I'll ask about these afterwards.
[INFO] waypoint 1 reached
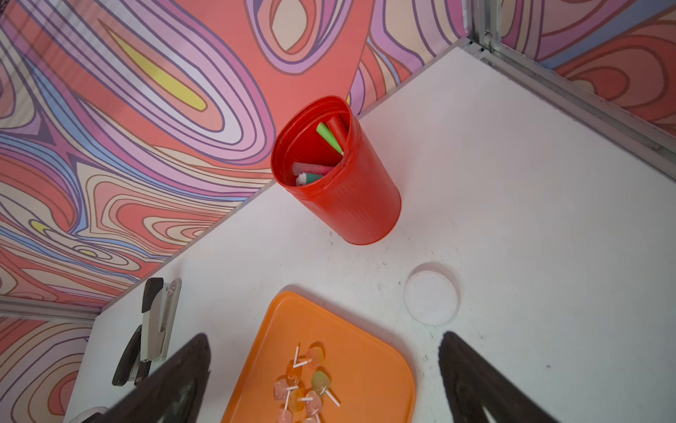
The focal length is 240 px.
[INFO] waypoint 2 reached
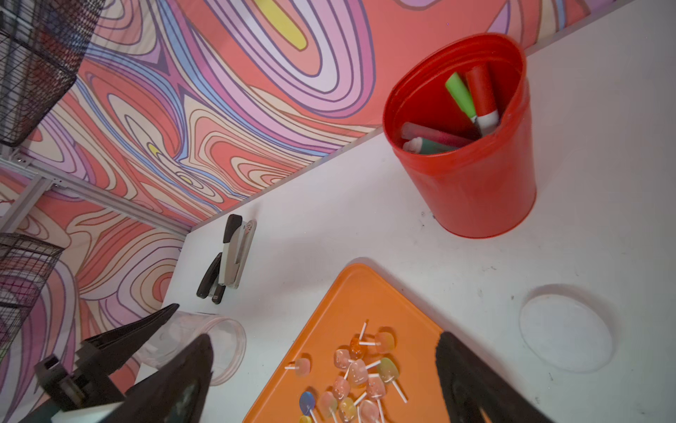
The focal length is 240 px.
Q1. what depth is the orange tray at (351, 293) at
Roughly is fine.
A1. 34 centimeters

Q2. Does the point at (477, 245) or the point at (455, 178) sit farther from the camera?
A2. The point at (477, 245)

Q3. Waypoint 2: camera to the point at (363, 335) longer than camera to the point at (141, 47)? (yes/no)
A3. No

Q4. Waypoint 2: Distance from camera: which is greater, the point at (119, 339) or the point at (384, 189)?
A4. The point at (384, 189)

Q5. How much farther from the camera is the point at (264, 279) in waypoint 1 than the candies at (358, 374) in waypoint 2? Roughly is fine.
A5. 14 centimeters

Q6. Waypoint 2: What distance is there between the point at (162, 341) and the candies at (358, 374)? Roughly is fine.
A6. 21 centimeters

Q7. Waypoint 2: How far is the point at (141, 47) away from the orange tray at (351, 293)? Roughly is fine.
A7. 51 centimeters

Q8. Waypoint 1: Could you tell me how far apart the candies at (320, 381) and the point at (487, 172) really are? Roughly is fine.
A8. 31 centimeters

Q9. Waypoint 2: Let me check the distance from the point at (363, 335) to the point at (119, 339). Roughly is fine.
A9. 25 centimeters

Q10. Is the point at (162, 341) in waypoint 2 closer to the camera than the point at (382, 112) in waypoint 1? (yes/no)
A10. Yes

